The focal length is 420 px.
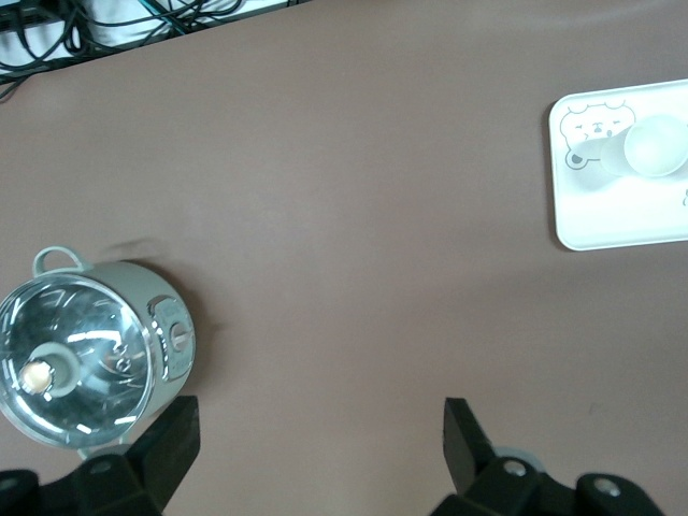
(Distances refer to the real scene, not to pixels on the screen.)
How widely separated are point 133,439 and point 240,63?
62.4cm

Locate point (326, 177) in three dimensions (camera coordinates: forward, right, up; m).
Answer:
(0.632, -0.032, 0.128)

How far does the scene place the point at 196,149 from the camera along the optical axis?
2.119 ft

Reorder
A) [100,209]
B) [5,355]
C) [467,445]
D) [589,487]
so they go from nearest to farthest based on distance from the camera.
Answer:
1. [589,487]
2. [467,445]
3. [5,355]
4. [100,209]

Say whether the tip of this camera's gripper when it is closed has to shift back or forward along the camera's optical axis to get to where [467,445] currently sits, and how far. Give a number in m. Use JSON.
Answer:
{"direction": "back", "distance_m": 0.047}

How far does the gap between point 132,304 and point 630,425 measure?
73.9 cm

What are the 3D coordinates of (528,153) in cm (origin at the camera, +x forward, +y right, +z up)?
(60.3, 26.3, 15.9)

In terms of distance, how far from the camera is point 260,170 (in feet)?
2.100

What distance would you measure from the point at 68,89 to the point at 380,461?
774mm

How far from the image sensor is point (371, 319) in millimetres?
646

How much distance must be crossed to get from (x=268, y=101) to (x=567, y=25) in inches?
17.40

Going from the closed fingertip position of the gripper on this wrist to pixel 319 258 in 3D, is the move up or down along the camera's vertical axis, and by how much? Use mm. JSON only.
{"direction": "up", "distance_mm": 69}

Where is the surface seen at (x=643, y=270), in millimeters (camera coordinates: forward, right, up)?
(604, 433, -11)

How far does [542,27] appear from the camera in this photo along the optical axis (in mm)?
586

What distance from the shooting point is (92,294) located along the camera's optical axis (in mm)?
603

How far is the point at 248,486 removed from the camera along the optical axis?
691mm

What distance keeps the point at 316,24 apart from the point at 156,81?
262 millimetres

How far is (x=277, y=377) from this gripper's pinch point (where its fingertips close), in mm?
529

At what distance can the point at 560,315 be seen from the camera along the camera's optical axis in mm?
620

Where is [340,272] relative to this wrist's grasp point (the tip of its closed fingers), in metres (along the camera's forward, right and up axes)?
(0.480, -0.001, 0.047)

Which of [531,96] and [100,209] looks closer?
[531,96]

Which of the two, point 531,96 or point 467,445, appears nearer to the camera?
point 467,445

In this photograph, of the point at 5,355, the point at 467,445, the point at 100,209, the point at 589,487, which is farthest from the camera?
the point at 100,209

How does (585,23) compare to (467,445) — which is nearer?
(467,445)

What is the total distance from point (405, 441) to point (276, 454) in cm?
21.2

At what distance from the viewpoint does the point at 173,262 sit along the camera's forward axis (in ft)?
2.187

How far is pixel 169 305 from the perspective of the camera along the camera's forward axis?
592 millimetres
